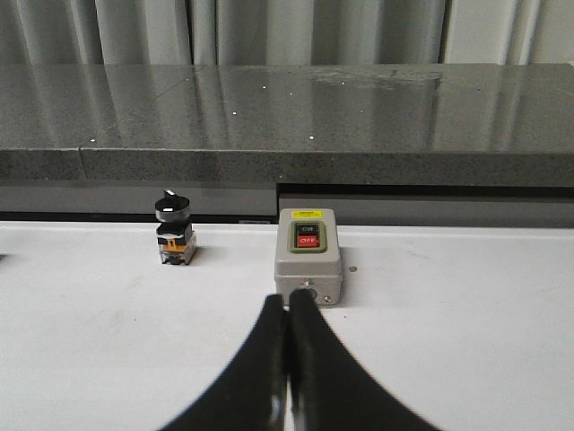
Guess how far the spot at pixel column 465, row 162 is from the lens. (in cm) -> 48.0 cm
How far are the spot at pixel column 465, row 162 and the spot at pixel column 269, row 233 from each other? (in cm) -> 23.1 cm
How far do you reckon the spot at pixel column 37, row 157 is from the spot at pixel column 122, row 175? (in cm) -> 9.9 cm
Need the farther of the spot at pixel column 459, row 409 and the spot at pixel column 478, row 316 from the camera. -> the spot at pixel column 478, row 316
